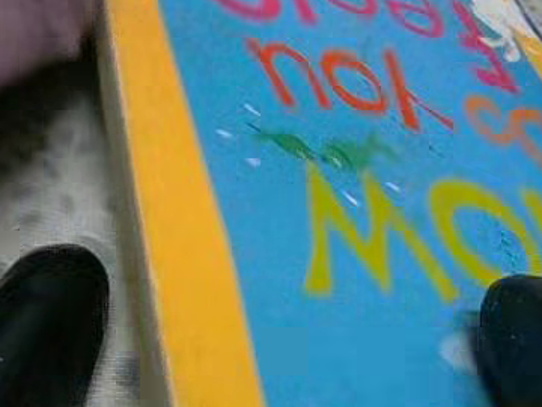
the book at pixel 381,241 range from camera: 10.7cm
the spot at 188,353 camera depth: 7.6cm
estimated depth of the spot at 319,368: 8.4cm
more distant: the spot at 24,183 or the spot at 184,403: the spot at 24,183
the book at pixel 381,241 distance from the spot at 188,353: 4.5cm
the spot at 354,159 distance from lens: 11.8cm
